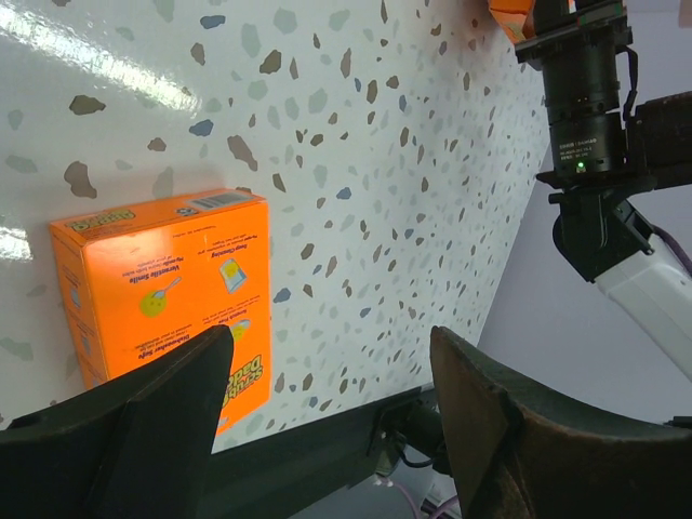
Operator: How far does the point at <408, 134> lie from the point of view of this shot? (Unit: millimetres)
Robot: Around 417 mm
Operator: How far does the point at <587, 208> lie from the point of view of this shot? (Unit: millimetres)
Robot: Around 358 mm
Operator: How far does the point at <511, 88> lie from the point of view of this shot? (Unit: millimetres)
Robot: Around 580 mm
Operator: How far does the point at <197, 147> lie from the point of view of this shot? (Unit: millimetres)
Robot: Around 247 mm
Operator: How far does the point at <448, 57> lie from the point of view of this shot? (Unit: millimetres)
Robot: Around 430 mm
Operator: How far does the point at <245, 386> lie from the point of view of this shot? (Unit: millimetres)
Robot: Around 281 mm
